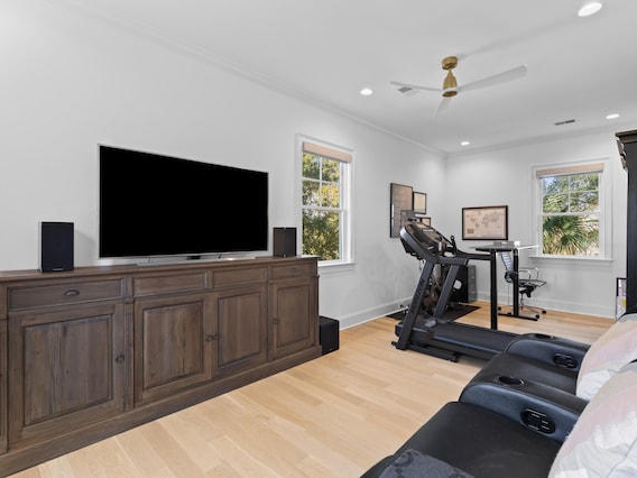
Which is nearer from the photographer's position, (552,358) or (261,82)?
(552,358)

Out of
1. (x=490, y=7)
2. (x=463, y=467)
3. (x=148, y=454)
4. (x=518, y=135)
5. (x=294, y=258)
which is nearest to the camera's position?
(x=463, y=467)

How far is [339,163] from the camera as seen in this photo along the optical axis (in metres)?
4.45

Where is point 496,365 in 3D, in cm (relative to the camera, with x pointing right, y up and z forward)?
(101, -72, 192)

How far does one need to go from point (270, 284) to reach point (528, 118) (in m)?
4.03

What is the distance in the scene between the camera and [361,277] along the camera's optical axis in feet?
15.2

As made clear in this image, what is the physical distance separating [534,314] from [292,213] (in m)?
3.88

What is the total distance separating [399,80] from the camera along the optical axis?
11.2 ft

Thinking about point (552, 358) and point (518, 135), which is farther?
point (518, 135)

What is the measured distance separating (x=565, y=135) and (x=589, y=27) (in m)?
3.05

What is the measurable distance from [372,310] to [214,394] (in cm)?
269

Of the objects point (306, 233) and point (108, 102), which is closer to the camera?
point (108, 102)

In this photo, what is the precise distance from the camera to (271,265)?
299 cm

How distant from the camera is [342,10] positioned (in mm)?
2391

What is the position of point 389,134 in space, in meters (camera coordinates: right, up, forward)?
(1.07, 1.56, 5.08)

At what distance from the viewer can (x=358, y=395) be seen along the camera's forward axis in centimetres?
261

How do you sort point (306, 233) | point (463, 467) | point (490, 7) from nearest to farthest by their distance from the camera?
1. point (463, 467)
2. point (490, 7)
3. point (306, 233)

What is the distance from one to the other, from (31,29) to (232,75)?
142 centimetres

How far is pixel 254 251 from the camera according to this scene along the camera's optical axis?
3.27m

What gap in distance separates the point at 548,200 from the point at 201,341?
5543 millimetres

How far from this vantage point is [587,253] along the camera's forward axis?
502 centimetres

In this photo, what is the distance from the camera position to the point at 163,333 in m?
2.36

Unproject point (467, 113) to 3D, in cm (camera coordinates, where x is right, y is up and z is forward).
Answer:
(190, 160, 432)
